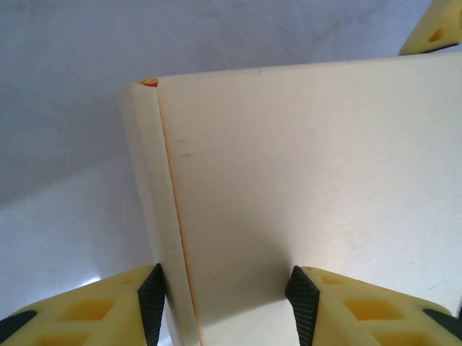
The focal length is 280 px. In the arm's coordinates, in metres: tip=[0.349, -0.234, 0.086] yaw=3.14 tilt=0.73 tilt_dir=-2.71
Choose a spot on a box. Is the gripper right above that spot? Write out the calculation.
Box: at (289, 166)
Spot straight below the gripper: (228, 280)
Gap right in the image ~ 0.018 m
Gap up in the image ~ 0.037 m
Image right, in the arm's axes = (cos(yaw), sin(yaw)) = (cos(3.14), sin(3.14)) = (-1.000, 0.002)
Image up, in the arm's axes = (-sin(yaw), cos(yaw)) = (-0.002, -1.000)
Move = gap right * image right + gap up * image up = 0.018 * (-1.000, 0.002) + 0.037 * (-0.002, -1.000) = (-0.018, -0.037) m
Goal = tip + move = (0.349, -0.234) + (-0.018, -0.037) = (0.331, -0.271) m
Length of the move = sqrt((-0.018)**2 + (-0.037)**2) = 0.041 m
Lined up (within 0.02 m)? 0.041 >= 0.02, so no
